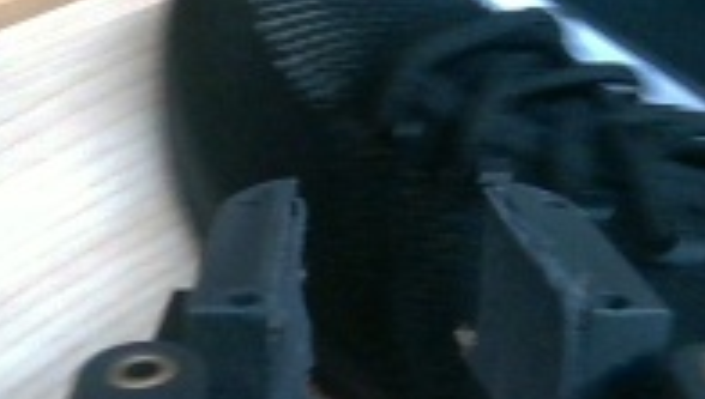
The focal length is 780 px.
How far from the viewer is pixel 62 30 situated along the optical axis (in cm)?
23.3

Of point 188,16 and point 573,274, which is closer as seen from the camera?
point 573,274

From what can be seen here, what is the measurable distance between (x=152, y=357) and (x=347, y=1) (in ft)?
0.396

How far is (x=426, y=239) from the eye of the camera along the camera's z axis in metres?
0.142

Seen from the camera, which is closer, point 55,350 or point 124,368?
point 124,368

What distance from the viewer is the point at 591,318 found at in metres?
0.076

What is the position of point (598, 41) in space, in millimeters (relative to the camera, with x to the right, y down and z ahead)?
(71, -46, 232)

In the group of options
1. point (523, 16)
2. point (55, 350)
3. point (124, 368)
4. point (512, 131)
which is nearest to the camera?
point (124, 368)

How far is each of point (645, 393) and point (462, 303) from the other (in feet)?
0.197

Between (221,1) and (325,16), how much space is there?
1.10 inches

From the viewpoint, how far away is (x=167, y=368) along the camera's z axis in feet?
0.238

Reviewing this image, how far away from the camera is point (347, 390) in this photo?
179mm

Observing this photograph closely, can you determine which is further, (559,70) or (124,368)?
(559,70)

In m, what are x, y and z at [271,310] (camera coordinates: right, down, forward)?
(-0.008, 0.011, 0.076)

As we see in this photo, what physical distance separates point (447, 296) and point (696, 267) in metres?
0.042

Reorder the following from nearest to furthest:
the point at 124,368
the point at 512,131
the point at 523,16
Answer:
the point at 124,368, the point at 512,131, the point at 523,16

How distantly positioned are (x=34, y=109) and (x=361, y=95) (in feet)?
0.356

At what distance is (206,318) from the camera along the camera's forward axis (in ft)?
0.247

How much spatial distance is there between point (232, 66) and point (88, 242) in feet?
0.201

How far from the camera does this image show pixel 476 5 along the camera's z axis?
0.184 m

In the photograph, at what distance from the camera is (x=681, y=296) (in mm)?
115

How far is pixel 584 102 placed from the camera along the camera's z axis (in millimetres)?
137

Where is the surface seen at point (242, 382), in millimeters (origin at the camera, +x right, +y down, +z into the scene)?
(-11, 18, 76)
